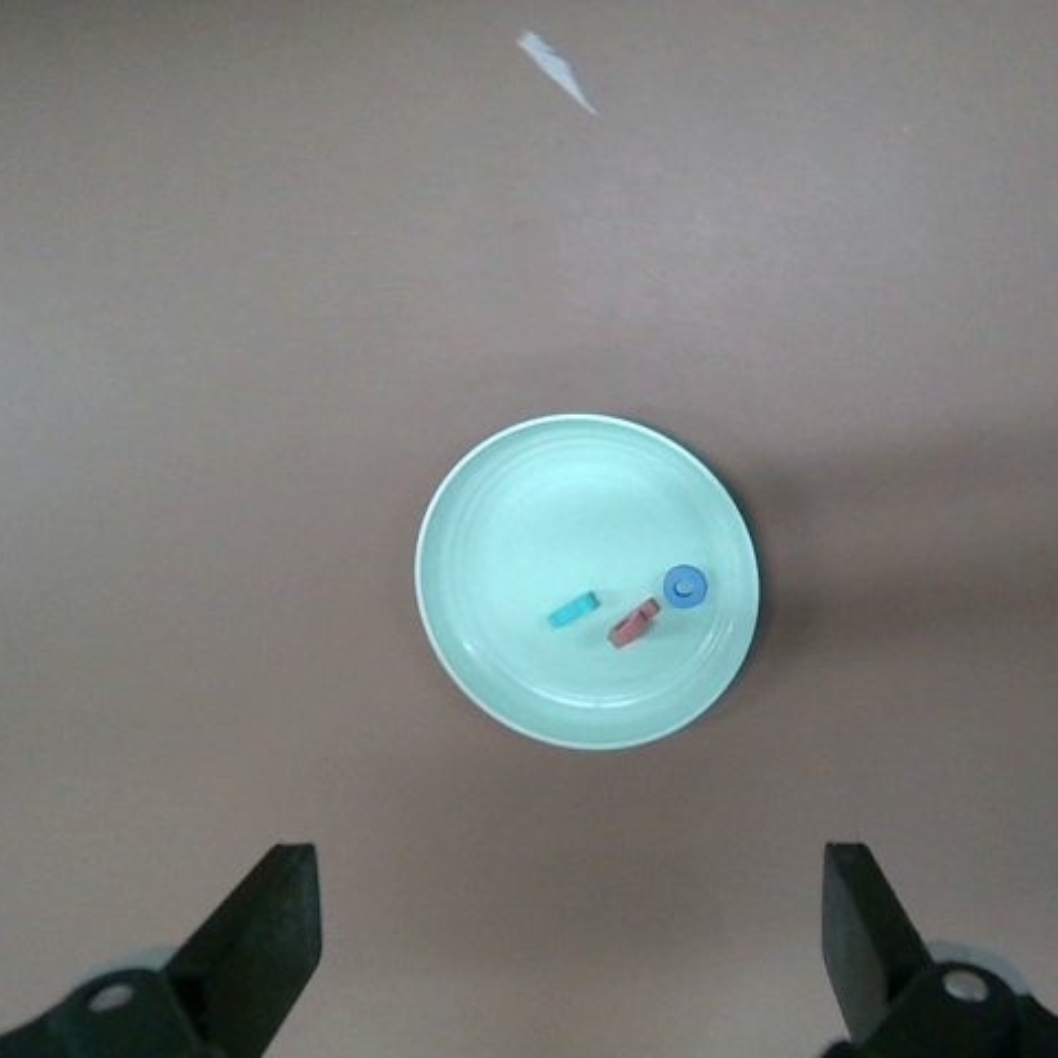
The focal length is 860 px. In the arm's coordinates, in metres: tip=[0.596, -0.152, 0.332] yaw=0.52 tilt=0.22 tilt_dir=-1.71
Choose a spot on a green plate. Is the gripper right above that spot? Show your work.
Green plate: at (569, 505)
Spot straight below the gripper: (689, 497)
Error right in the image: about -0.071 m
Error up in the image: about -0.007 m
Image right, in the arm's axes = (cos(yaw), sin(yaw)) = (cos(0.52), sin(0.52)) = (0.868, 0.497)
Image up, in the arm's axes = (-sin(yaw), cos(yaw)) = (-0.497, 0.868)
Move = error right * image right + error up * image up = -0.071 * (0.868, 0.497) + (-0.007) * (-0.497, 0.868) = (-0.058, -0.041) m
New position = tip + move = (0.596, -0.152) + (-0.058, -0.041) = (0.538, -0.193) m
Length of the move = sqrt((-0.058)^2 + (-0.041)^2) = 0.071 m
Lined up (within 0.02 m)? 0.071 >= 0.02, so no
